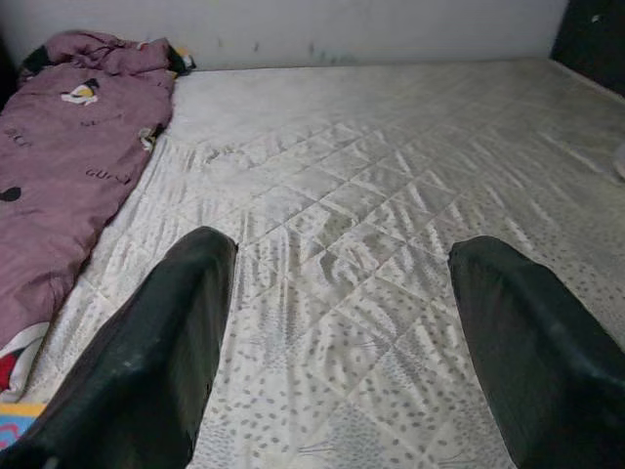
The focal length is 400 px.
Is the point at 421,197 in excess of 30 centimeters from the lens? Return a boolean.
True

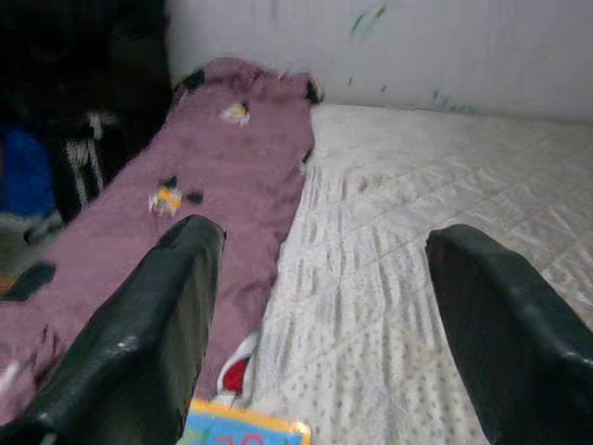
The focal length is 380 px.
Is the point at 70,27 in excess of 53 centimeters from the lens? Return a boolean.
True

